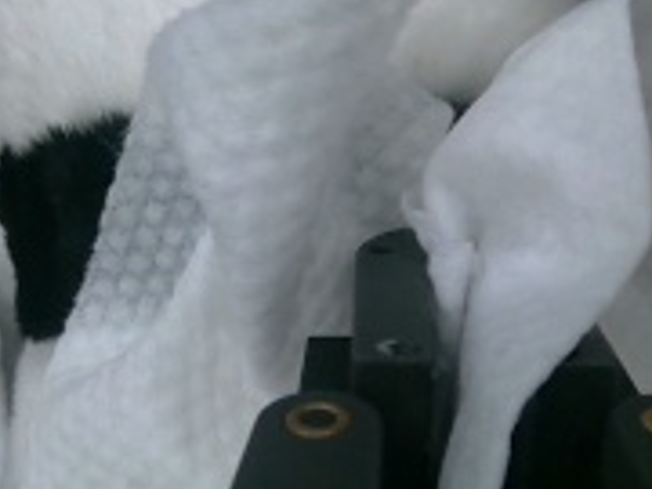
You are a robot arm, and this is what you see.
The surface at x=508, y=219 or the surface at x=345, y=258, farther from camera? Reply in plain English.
It's the surface at x=345, y=258.
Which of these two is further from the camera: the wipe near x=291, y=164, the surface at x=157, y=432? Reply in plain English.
I'd go with the surface at x=157, y=432.
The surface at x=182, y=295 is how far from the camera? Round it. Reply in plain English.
11 centimeters from the camera.
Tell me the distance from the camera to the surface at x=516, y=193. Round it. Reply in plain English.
It's about 9 centimeters away.
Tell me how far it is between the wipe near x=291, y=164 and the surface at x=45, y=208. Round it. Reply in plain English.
Just about 6 centimeters.
